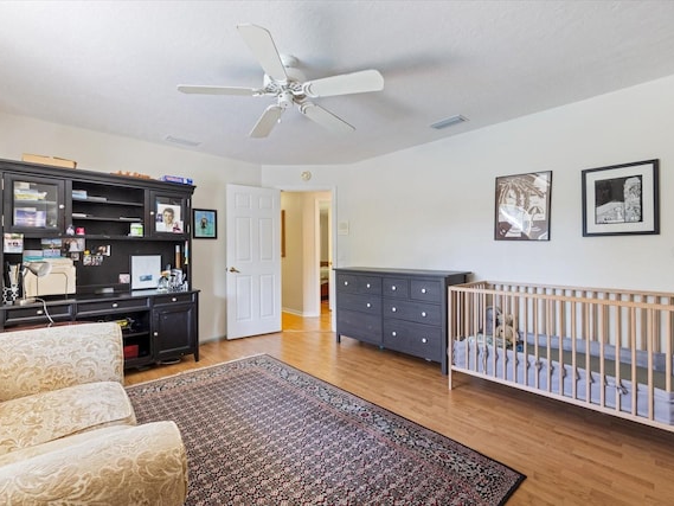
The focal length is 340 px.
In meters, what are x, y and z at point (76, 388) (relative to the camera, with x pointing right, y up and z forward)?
(-1.36, -0.71, 1.77)

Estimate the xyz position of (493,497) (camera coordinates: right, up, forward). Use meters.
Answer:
(0.74, -1.16, 1.60)

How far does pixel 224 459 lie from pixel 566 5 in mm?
2970

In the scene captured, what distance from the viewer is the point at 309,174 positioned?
4.80 metres

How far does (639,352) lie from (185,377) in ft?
11.7

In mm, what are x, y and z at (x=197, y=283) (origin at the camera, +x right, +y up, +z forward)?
(-1728, -381, 4191)

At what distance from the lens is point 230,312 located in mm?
4358

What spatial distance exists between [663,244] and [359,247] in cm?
305

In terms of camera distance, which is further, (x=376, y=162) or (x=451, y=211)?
(x=376, y=162)

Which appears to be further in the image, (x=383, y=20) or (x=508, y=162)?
(x=508, y=162)

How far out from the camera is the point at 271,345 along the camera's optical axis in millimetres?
4142

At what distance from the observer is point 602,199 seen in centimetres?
265

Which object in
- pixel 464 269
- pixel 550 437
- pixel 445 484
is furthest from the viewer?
pixel 464 269

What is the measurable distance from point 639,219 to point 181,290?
4078 mm

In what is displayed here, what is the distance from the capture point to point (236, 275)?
440cm

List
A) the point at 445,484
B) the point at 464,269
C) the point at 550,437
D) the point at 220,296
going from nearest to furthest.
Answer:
the point at 445,484 < the point at 550,437 < the point at 464,269 < the point at 220,296

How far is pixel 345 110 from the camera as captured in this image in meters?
2.91

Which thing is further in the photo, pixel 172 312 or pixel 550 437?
pixel 172 312

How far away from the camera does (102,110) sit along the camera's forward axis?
2.90 meters

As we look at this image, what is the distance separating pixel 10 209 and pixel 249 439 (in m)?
2.64

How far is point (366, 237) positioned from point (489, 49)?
2.82m

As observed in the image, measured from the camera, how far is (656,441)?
205 centimetres

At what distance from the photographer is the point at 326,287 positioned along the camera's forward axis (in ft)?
24.9
